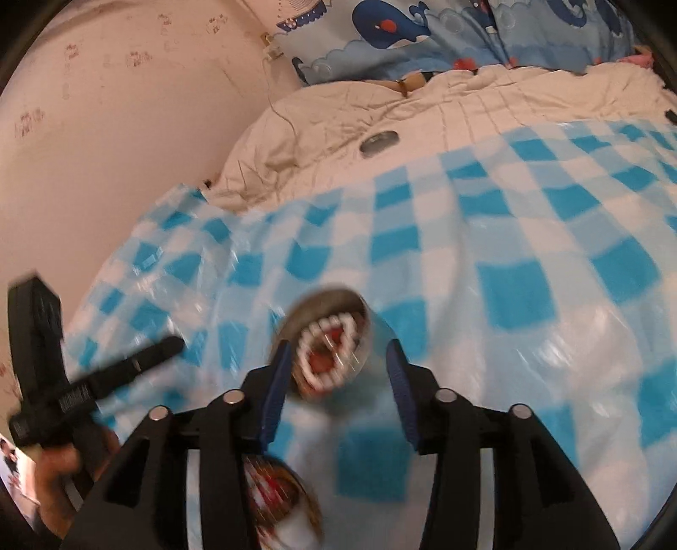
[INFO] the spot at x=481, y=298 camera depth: 15.2 centimetres
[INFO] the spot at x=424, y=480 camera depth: 11.1 centimetres
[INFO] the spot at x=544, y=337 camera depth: 12.3 centimetres
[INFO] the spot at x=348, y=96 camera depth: 71.9 centimetres
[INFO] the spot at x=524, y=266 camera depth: 15.5 centimetres
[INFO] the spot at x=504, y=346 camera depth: 12.9 centimetres
